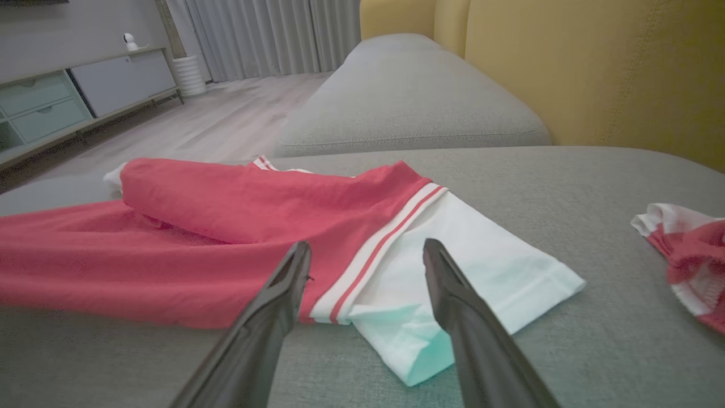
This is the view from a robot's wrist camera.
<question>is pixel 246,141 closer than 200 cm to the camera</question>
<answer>yes</answer>
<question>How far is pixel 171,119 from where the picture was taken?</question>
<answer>around 222 cm</answer>
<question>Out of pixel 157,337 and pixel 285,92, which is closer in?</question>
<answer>pixel 157,337</answer>
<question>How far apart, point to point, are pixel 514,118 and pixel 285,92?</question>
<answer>around 249 cm</answer>
